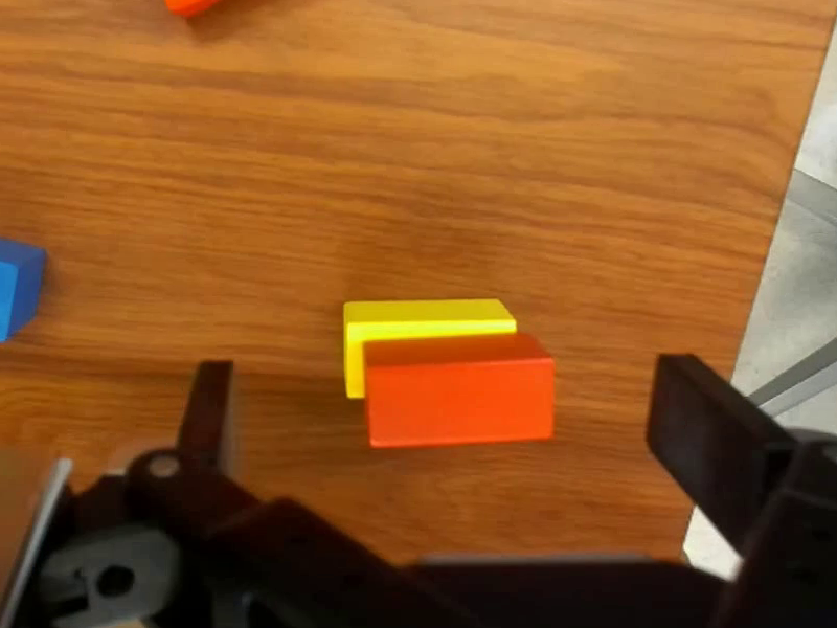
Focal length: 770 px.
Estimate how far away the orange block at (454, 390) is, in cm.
25.9
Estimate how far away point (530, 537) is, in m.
0.34
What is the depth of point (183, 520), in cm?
10.1
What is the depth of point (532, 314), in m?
0.31
